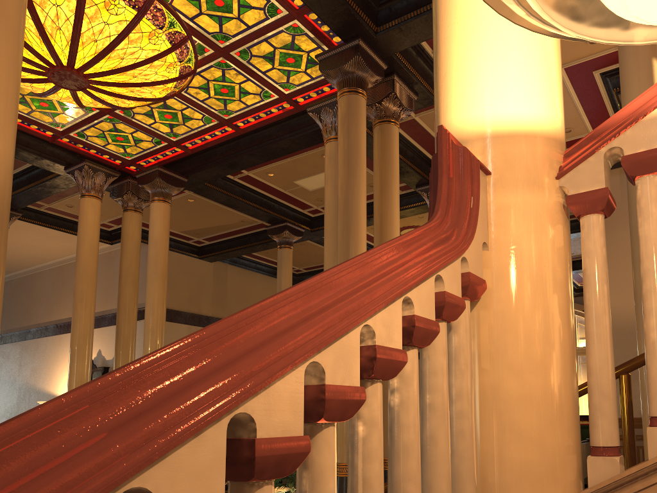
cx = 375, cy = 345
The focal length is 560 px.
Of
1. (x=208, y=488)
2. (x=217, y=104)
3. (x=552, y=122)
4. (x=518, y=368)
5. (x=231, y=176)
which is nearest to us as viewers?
(x=208, y=488)

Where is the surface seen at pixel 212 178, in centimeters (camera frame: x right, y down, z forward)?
(-303, -312, 1038)

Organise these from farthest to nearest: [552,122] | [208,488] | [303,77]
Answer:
[303,77], [552,122], [208,488]

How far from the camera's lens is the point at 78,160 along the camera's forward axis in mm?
9964

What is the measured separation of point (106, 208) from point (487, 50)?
13.0 metres

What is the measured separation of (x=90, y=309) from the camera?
9.58 metres

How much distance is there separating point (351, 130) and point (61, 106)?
491cm

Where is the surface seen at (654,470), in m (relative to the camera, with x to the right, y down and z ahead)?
(0.61, 0.27, 1.19)

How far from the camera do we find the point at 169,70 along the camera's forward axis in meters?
7.14

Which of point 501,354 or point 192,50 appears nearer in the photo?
point 501,354

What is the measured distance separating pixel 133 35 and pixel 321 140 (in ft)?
10.8

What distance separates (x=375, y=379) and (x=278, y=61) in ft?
25.4

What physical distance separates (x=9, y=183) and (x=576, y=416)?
3539 millimetres

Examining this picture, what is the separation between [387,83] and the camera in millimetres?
7357

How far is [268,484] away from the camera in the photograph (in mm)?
675

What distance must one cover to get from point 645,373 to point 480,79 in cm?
435

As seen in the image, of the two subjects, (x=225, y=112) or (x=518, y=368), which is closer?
(x=518, y=368)

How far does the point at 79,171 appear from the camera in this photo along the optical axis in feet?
31.9

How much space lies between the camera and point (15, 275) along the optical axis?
59.6 ft

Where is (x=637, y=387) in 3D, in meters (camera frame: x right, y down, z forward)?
(4.83, 0.75, 10.15)

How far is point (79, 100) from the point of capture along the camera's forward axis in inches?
292

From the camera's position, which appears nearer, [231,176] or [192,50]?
[192,50]

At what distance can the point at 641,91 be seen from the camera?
5276 mm
